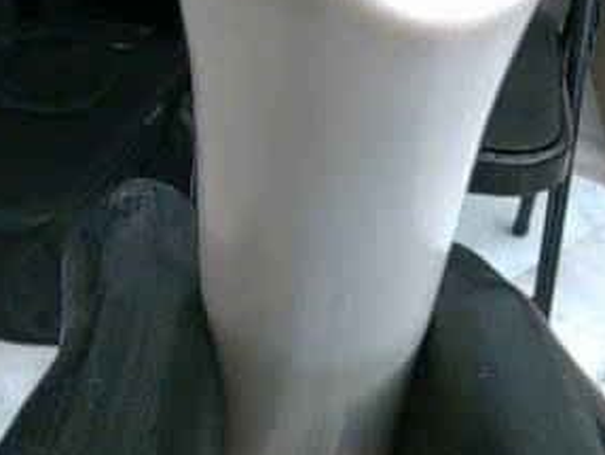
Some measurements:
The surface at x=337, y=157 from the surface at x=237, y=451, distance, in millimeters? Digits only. 39
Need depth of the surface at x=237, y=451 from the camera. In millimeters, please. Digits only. 87
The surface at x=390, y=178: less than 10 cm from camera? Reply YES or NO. YES.
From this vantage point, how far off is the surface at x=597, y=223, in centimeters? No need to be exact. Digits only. 129
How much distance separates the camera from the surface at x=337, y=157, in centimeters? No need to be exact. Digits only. 6
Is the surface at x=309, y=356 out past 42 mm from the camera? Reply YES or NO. YES.
